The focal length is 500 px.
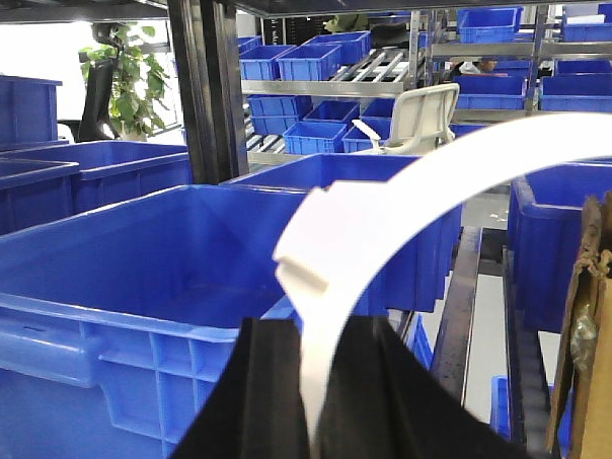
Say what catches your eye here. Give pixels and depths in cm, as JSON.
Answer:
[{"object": "blue bin", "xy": [110, 314], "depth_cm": 31.6}, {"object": "torn cardboard box", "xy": [602, 347], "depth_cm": 31.7}, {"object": "PVC pipe", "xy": [414, 202], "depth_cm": 9.7}]

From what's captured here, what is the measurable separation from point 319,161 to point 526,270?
1.870ft

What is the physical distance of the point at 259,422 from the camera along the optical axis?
0.082 m

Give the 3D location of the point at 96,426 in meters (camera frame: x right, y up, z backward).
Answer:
(-0.145, -0.136, -0.356)

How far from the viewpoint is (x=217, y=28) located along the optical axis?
33.59 inches

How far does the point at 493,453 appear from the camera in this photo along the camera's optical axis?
0.232 ft

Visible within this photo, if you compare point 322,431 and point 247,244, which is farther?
point 247,244

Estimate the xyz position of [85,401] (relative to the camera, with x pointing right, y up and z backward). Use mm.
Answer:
(-151, -118, -353)

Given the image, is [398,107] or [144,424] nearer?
[144,424]

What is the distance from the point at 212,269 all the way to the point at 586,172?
2.124 feet

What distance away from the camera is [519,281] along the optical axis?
66.2cm

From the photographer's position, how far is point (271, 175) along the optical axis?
2.980 ft

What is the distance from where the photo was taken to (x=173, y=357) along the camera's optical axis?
30.7cm

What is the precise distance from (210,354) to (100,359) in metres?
0.077

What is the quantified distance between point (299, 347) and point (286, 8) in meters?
1.001

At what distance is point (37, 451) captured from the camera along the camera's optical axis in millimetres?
382

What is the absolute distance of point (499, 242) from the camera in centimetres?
101.2

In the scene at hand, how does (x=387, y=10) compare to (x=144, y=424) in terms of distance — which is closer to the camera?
(x=144, y=424)
